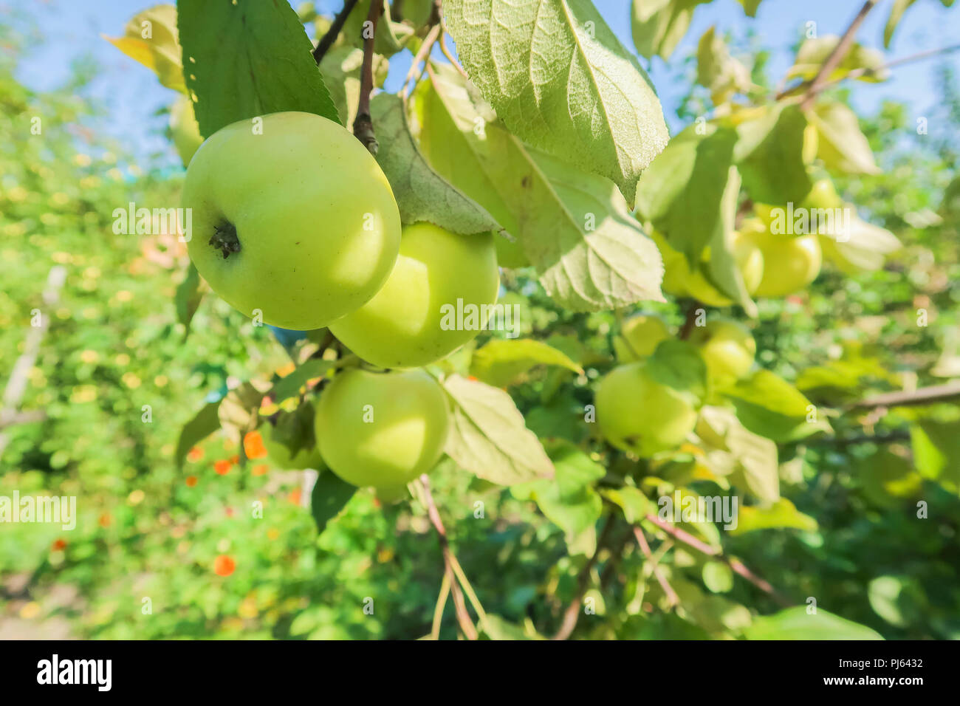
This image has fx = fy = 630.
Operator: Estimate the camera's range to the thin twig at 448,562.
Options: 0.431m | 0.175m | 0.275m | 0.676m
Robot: 0.275m
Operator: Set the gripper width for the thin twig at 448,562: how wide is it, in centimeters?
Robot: 0.3cm
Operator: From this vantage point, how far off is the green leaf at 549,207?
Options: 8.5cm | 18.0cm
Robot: 18.0cm
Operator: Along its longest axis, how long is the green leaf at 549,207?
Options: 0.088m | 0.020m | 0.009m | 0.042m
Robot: 0.088m
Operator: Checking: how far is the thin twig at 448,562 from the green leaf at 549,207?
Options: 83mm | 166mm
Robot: 166mm
